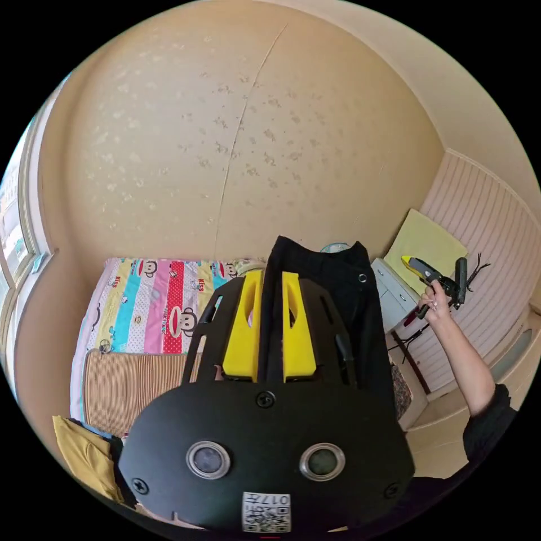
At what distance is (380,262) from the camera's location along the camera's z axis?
7.179ft

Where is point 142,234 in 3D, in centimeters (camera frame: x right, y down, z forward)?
(-115.0, -36.0, 107.6)

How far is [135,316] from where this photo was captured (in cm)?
84.2

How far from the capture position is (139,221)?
100.1 cm

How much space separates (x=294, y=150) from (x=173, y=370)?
1738 millimetres

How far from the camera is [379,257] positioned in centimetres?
231.2

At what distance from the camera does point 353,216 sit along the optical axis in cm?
162.6

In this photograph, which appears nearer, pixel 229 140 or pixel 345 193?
pixel 229 140

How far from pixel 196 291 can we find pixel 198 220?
593mm

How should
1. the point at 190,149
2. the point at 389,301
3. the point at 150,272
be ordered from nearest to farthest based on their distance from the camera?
the point at 190,149, the point at 150,272, the point at 389,301

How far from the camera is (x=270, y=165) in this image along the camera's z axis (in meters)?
1.07

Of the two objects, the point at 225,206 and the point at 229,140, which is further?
the point at 225,206

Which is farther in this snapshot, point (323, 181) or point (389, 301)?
point (389, 301)

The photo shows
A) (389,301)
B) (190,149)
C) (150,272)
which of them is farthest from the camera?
(389,301)

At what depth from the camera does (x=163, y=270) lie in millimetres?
1215

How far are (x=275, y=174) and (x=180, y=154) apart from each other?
0.76 meters

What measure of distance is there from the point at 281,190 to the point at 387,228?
1785 millimetres

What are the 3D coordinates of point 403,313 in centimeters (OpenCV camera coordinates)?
(188.2, 54.4, 179.7)

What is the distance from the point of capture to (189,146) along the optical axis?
31.42 inches

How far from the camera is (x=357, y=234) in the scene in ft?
6.03

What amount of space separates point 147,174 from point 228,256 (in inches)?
40.47

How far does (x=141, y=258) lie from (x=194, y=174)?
0.94m

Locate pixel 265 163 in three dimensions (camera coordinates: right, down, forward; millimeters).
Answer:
(-63, -870, 1051)
